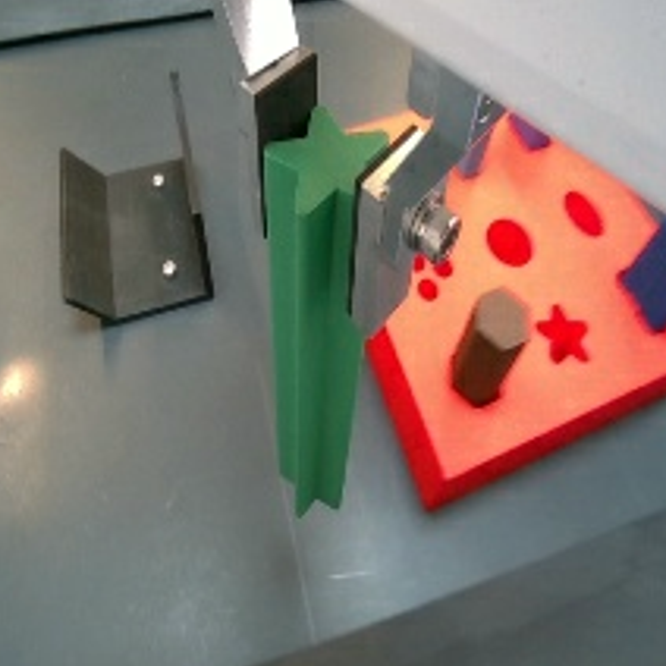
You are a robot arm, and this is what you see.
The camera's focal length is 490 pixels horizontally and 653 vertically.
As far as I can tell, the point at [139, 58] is 503 mm from the camera.
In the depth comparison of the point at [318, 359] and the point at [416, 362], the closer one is the point at [318, 359].
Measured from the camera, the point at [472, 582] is 316 mm away.
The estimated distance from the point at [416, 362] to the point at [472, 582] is 112 mm.
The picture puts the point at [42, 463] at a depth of 323 mm.
